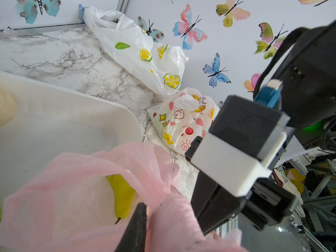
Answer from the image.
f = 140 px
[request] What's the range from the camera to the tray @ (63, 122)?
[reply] 11.5 in
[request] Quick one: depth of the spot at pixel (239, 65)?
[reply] 26.5 in
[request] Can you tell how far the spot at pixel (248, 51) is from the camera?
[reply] 25.0 in
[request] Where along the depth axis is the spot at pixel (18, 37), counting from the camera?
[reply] 12.8 in
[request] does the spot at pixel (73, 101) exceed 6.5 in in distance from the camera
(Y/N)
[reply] Y
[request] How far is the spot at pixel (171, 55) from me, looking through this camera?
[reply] 20.4 in
